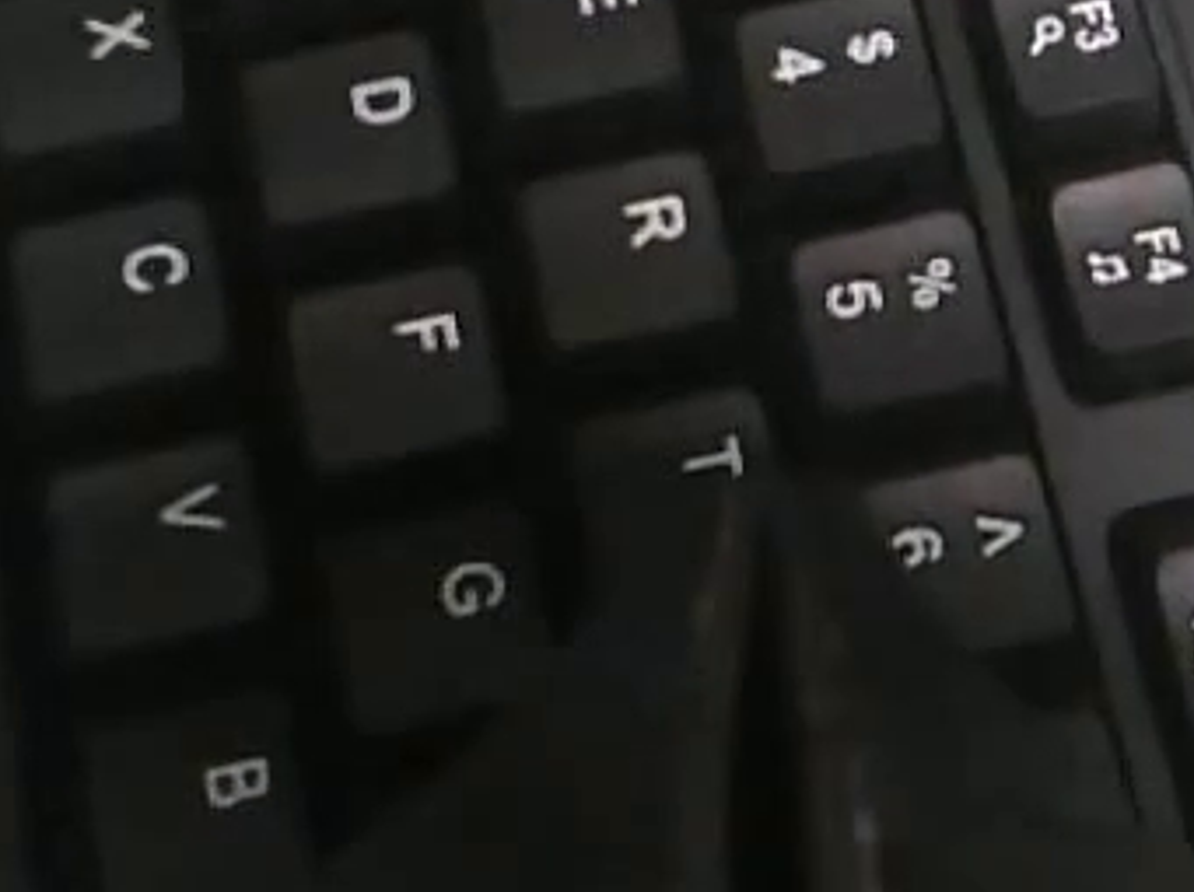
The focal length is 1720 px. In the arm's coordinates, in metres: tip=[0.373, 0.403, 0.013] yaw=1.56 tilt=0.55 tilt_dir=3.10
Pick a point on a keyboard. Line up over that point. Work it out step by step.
Keyboard: pixel (386, 12)
Where the gripper would land: (758, 691)
Offset right in the image ≈ -0.030 m
Offset up in the image ≈ 0.051 m
Image right, in the arm's axes = (cos(yaw), sin(yaw)) = (cos(1.56), sin(1.56)) = (0.011, 1.000)
Image up, in the arm's axes = (-sin(yaw), cos(yaw)) = (-1.000, 0.011)
Move = offset right × image right + offset up × image up = -0.030 × (0.011, 1.000) + 0.051 × (-1.000, 0.011) = (-0.051, -0.029) m
Target = tip + move = (0.373, 0.403) + (-0.051, -0.029) = (0.322, 0.374) m
Length of the move = √((-0.051)² + (-0.029)²) = 0.059 m
Lined up to begin with (within 0.02 m)? 0.059 ≥ 0.02, so no
